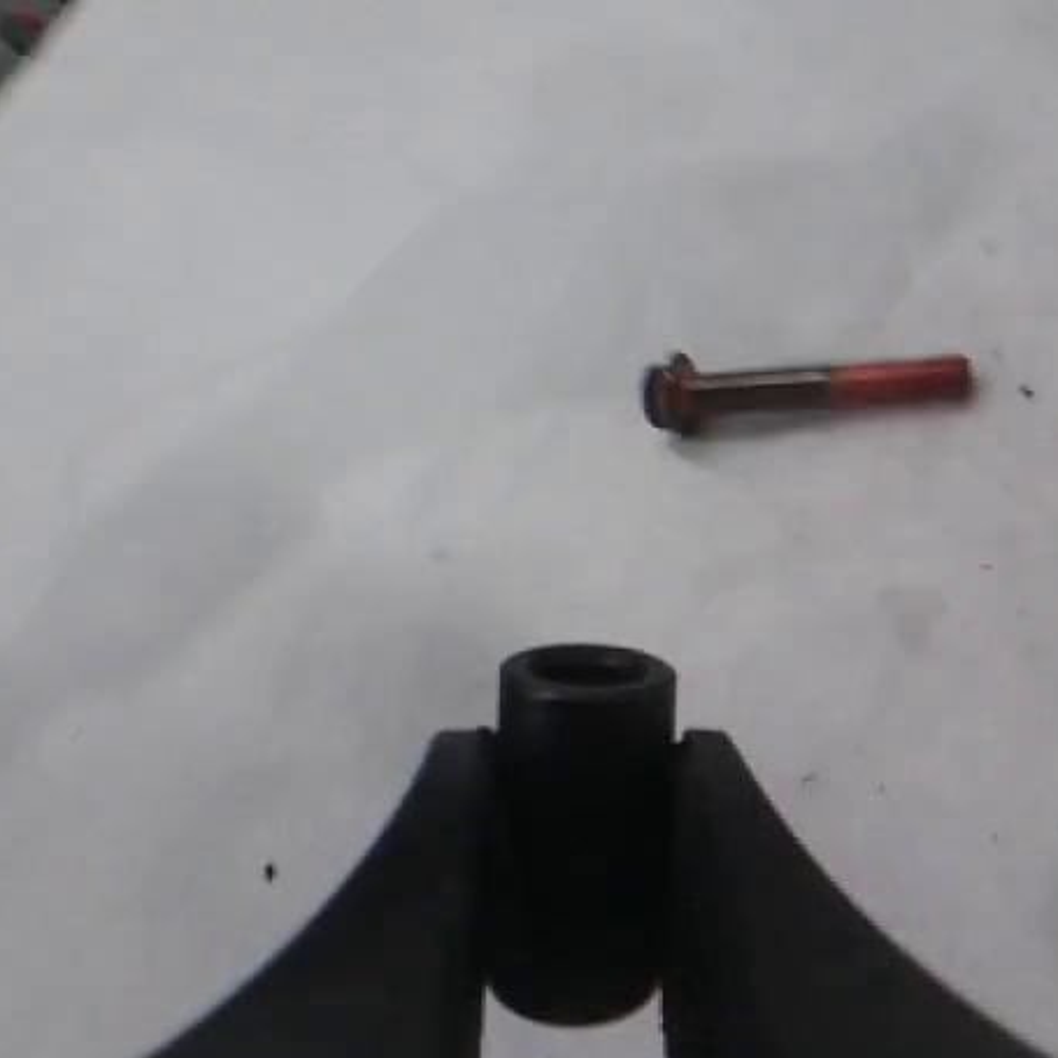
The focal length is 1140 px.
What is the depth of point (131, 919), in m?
0.266
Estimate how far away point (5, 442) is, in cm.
38.3
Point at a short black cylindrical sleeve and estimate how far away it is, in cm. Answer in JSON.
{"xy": [582, 873], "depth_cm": 10.4}
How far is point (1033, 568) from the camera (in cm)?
21.5
